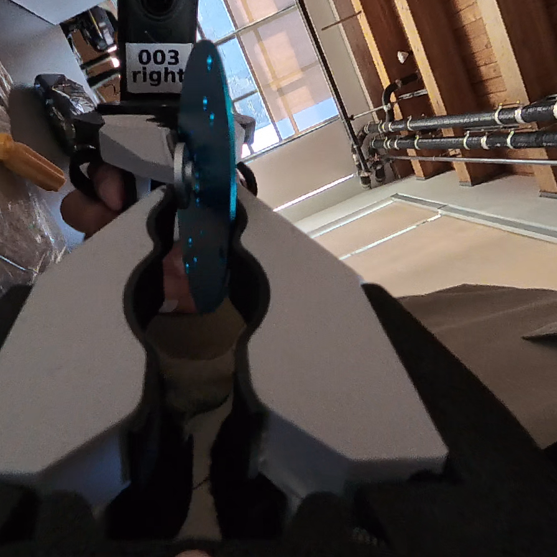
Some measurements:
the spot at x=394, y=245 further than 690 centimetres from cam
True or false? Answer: False.
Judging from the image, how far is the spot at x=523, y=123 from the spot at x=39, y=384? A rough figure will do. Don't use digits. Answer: Three hundred ninety-five centimetres.
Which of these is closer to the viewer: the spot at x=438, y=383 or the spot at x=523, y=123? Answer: The spot at x=438, y=383.
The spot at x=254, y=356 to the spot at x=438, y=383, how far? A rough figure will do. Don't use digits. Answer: Three centimetres.
